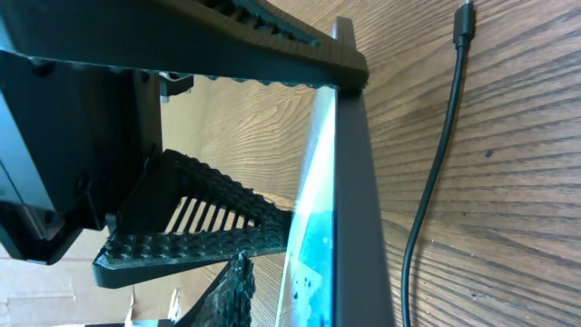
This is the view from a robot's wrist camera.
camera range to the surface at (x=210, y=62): 2.5 in
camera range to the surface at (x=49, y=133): 2.8 in
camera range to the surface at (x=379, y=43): 9.9 in
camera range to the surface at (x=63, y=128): 3.0 in
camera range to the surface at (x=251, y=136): 18.9 in
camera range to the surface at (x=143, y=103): 4.6 in
